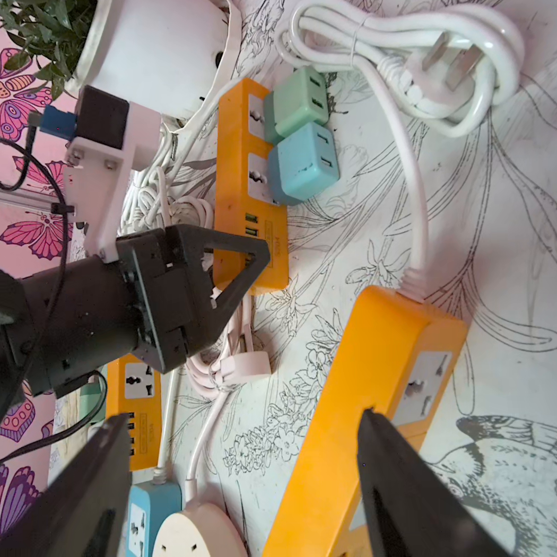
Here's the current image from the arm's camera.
### Which way to the plug @ <296, 102> from the tool tip, left or right?
A. right
B. left
A

### How distant is the orange power strip @ <246, 213> from the gripper fingertips?
A. 17.0 cm
B. 28.0 cm
A

### The plug @ <296, 102> is how far from the camera?
A. 13.5 cm
B. 26.1 cm
C. 50.5 cm
D. 7.0 cm
B

